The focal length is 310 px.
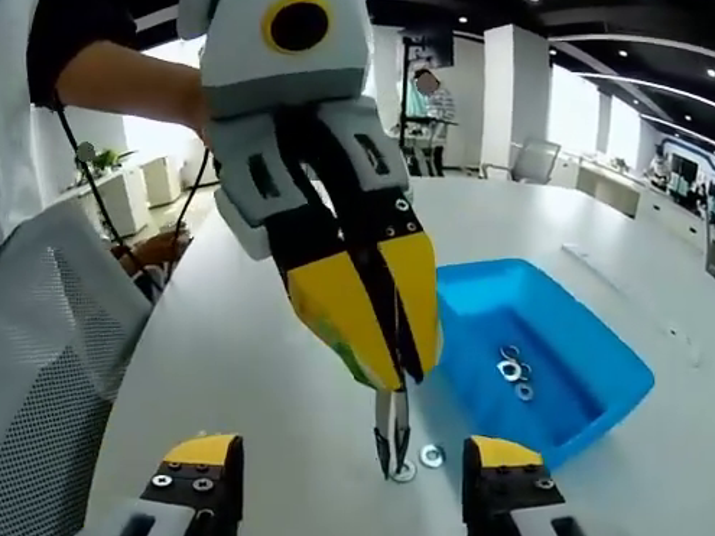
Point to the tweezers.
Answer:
(390, 439)

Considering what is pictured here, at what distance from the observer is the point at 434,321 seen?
0.323ft

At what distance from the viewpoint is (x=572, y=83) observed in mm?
3381

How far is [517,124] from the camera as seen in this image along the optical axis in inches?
135.96

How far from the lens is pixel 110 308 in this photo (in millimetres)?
229

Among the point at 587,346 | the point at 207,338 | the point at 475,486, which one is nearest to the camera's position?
the point at 475,486

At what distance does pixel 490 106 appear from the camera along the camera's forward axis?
12.123 feet

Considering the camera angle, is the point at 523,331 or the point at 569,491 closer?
the point at 569,491

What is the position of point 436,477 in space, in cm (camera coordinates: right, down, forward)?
(4.4, 11.3, 13.4)

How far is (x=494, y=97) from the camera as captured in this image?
3557 millimetres

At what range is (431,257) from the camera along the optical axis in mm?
107

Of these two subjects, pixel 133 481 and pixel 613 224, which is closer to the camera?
pixel 133 481

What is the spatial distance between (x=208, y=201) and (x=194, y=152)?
1.111m

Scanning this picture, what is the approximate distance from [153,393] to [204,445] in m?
0.141

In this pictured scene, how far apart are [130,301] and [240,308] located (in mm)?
127

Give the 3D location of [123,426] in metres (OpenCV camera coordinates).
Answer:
(-0.167, 0.106, 0.146)

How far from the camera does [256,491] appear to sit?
125mm

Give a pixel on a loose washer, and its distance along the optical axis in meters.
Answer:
(406,471), 0.139 meters

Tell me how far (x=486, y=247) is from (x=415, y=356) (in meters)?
0.344
